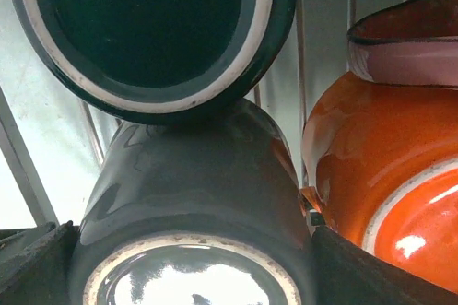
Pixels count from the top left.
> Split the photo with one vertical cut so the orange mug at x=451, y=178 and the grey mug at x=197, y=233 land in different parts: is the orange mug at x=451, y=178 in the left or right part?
right
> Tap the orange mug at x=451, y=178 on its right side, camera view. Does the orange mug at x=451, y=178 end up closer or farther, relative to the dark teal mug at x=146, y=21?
closer
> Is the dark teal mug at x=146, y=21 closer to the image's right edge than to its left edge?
no
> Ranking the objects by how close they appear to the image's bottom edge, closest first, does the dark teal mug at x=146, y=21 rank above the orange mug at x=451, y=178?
no
